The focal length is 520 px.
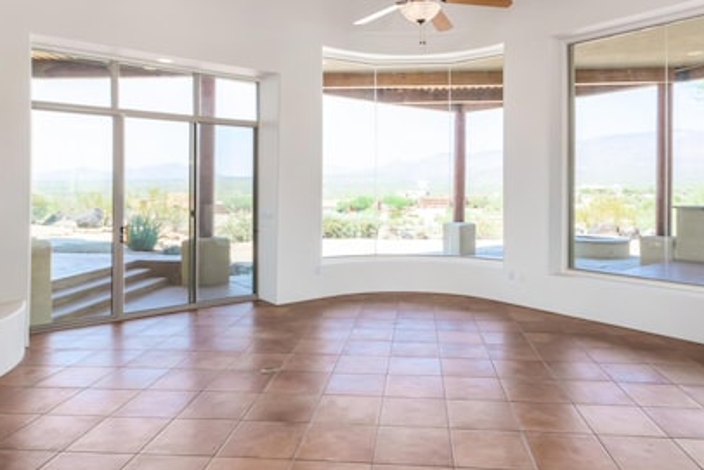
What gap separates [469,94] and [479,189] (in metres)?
1.30

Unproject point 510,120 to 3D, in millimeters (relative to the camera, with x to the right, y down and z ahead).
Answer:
(1942, -1402, 6131)

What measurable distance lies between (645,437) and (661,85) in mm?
3691

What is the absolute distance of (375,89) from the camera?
698cm

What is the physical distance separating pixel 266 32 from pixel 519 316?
4.35m

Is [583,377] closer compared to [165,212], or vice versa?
[583,377]

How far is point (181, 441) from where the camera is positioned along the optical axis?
3.11 m

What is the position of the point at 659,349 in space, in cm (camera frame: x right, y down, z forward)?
(276, 101, 460)

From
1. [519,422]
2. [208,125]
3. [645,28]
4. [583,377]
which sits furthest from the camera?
[208,125]

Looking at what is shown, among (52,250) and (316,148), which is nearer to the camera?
(52,250)

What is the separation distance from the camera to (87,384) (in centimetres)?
397

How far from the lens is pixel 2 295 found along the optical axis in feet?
15.4

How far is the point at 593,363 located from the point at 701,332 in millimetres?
1359

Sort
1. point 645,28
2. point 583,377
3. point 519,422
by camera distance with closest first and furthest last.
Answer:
point 519,422
point 583,377
point 645,28

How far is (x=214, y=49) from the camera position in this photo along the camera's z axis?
221 inches

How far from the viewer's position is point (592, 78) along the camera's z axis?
5.66 meters

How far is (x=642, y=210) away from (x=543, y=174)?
109cm

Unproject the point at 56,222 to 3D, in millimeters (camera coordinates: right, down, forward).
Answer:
(-2868, -138, 5219)

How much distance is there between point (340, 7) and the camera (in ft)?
21.0

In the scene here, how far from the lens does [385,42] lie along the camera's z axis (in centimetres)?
659

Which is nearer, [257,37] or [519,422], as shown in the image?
[519,422]

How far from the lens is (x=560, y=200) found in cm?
588

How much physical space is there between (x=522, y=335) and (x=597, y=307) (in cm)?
111
